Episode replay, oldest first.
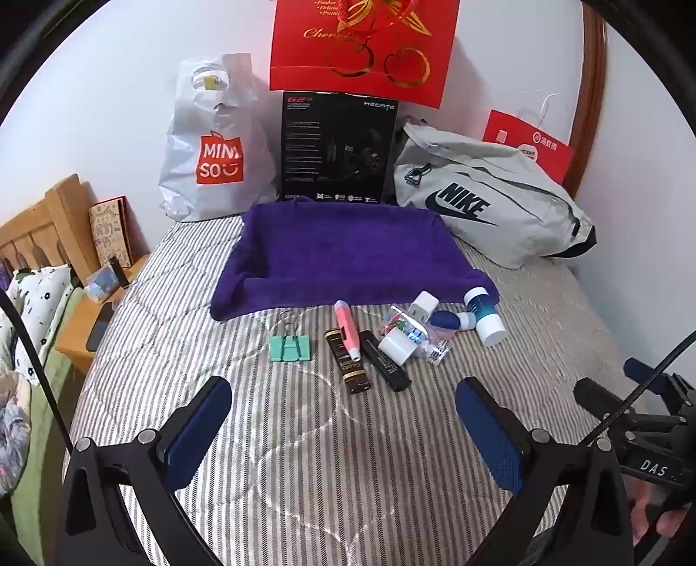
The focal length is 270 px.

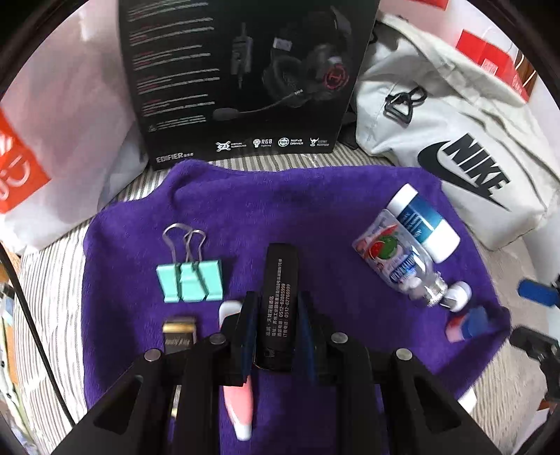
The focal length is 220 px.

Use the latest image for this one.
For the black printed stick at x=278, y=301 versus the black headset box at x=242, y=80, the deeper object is the black headset box.
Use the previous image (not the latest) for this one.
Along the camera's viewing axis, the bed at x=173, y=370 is 24.6cm out.
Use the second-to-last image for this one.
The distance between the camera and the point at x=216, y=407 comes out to 8.9cm.
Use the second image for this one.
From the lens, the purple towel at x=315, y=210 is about 17.7cm away.
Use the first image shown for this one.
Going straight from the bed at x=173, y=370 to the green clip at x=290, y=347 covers 13.8cm.
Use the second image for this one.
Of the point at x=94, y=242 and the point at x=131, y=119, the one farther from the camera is the point at x=131, y=119.
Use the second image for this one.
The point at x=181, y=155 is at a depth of 19.0cm.
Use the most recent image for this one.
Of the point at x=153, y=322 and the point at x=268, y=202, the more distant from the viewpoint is the point at x=268, y=202.
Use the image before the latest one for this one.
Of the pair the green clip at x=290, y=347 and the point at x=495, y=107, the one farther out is the point at x=495, y=107.
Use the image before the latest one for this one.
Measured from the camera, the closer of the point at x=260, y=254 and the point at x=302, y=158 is the point at x=260, y=254.
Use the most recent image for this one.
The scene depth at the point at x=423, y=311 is 14.4cm.
